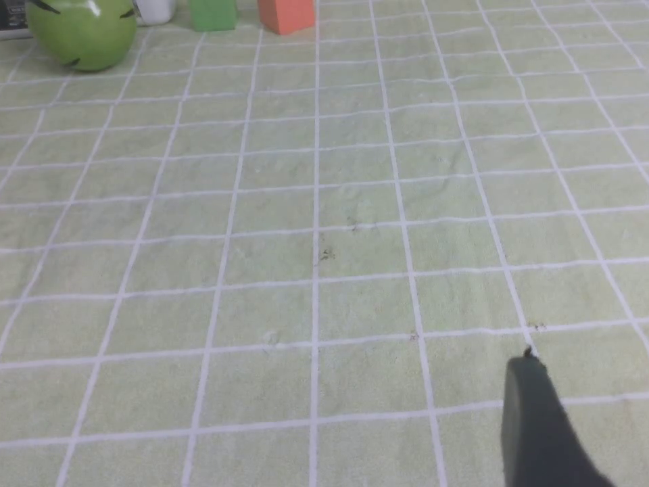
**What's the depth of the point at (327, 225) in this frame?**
About 33.3 centimeters

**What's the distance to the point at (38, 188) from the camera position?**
About 37.8 centimeters

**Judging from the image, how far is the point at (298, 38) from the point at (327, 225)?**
About 23.7 centimeters

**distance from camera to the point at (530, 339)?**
About 26.6 centimeters

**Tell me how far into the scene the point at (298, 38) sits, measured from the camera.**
About 50.7 centimeters

